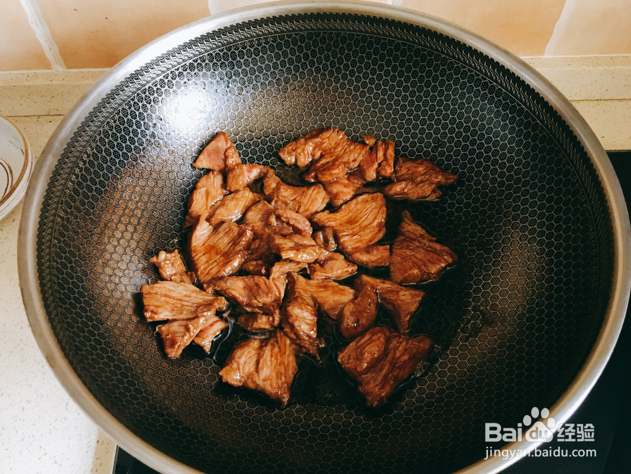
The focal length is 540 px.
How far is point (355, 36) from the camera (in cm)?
35.0
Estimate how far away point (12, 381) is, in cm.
32.0
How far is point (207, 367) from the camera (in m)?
0.30
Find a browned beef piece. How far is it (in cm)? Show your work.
Pixel: (383, 362)
Endpoints: (353, 377), (431, 338)
Apparent size = sqrt((431 - 353)**2 + (377 - 338)**2) = 87 px
Physical size ~ 4.8 cm
Distance = focal length * physical size / apparent size = 540 * 4.8 / 87 = 29.8 cm
